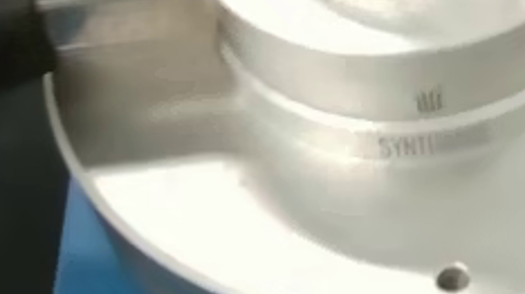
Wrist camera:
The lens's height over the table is 283 mm.
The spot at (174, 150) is 91 mm above the table.
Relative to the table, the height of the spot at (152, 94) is 94 mm.
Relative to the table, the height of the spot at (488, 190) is 90 mm.
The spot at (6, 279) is 0 mm above the table.
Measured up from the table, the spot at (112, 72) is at 97 mm.
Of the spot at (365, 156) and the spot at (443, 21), the spot at (443, 21) is higher.
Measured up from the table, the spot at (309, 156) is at 92 mm.
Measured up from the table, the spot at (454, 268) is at 89 mm.
